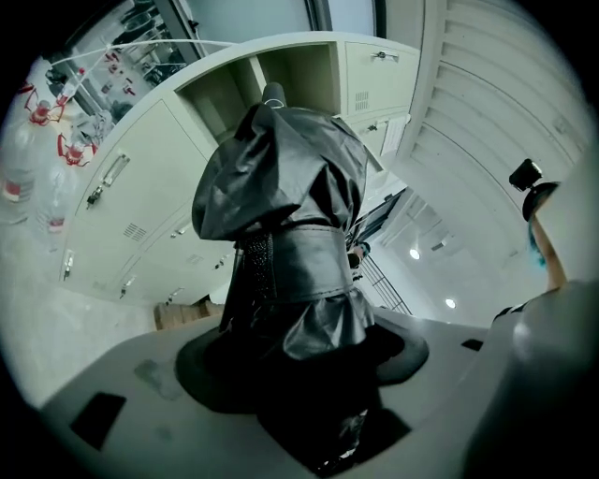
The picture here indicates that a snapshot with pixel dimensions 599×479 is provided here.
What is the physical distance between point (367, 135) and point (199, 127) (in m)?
0.62

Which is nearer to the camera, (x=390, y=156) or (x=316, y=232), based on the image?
(x=316, y=232)

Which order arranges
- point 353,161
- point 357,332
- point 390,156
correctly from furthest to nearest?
point 390,156, point 353,161, point 357,332

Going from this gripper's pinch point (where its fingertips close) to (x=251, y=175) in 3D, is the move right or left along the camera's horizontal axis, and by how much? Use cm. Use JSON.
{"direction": "left", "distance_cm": 3.9}

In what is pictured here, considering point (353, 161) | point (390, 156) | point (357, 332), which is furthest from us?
point (390, 156)

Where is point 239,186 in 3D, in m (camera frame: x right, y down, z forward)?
(-0.038, -0.033, 0.081)

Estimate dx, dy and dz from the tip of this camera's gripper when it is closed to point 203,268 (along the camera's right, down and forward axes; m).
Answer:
(-0.505, 0.099, 0.519)

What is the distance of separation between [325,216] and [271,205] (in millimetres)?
34

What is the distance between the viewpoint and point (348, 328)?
0.07m

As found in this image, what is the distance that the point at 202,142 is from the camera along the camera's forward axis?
0.875 ft

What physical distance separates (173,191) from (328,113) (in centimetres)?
57.3

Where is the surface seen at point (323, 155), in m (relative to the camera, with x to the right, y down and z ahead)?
(0.015, -0.055, 0.085)

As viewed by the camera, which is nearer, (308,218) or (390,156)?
(308,218)

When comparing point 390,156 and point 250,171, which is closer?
point 250,171

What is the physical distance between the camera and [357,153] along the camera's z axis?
97 mm

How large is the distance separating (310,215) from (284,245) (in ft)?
0.08

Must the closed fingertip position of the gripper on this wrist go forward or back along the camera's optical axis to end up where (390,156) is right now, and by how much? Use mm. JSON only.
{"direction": "forward", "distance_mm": 623}

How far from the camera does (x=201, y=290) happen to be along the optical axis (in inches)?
30.37

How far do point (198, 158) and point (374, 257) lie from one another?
5.79m

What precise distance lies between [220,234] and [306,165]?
69mm

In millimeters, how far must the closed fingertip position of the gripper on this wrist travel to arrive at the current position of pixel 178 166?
431

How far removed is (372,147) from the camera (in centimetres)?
58.4

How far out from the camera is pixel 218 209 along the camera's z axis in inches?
3.20

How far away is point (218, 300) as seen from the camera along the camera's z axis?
883 millimetres

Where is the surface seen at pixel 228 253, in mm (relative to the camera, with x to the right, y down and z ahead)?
(-357, 69, 651)

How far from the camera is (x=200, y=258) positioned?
56.7 cm

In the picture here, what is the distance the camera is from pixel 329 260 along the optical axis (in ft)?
0.29
